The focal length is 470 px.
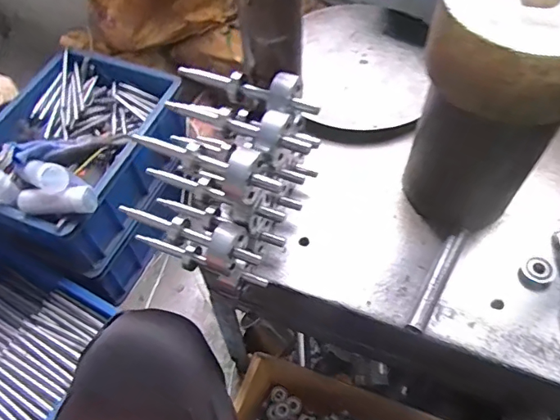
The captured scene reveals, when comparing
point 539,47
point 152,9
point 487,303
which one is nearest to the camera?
point 539,47

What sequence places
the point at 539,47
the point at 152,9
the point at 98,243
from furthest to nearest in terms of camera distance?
the point at 152,9 → the point at 98,243 → the point at 539,47

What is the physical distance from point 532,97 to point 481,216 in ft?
0.642

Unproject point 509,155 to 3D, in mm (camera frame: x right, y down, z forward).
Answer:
(216, -50, 452)

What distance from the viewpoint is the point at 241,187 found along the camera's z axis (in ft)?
1.429

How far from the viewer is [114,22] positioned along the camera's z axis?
1078 mm

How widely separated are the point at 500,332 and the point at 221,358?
593mm

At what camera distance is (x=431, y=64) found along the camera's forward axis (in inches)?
17.05

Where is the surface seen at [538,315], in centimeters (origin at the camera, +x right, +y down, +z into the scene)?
(27.9, 11.5, 50.4)

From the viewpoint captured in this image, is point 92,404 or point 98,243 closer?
point 92,404

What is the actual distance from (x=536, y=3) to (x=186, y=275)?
2.748 ft

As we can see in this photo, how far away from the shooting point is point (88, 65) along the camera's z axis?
3.393 ft

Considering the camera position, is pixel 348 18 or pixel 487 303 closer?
pixel 487 303

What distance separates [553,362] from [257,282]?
0.315 m

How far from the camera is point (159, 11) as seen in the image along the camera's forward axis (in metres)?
1.069

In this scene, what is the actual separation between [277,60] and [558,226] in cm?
38.1

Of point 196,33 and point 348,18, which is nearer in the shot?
point 348,18

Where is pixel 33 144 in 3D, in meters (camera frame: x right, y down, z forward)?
(-0.419, -0.109, 0.817)

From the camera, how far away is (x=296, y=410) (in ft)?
2.755

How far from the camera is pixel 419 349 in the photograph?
58.6cm

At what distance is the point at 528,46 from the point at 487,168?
0.139 meters

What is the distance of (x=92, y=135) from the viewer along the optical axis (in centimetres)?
101.5

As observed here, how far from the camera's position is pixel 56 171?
2.475 ft
